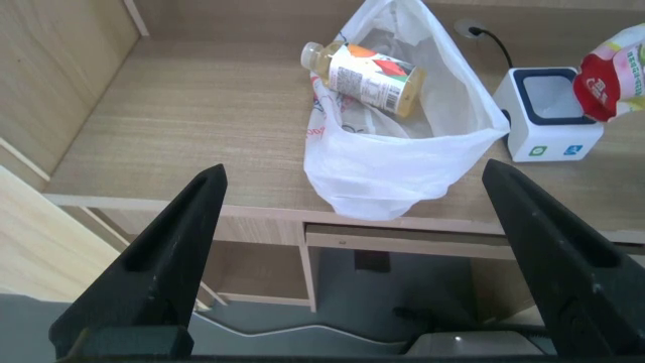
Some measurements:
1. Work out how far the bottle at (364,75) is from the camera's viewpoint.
42.4 centimeters
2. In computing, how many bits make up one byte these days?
Eight bits
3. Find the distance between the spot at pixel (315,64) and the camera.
46.0 centimeters
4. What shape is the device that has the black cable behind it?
Boxy, like a cube
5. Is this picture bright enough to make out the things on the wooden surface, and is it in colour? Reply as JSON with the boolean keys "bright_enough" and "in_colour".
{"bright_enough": true, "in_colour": true}
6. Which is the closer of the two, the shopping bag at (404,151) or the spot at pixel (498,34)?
the shopping bag at (404,151)
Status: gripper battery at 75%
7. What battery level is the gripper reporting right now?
75%
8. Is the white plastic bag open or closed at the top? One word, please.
Open
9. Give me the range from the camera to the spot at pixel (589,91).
32.3 centimeters
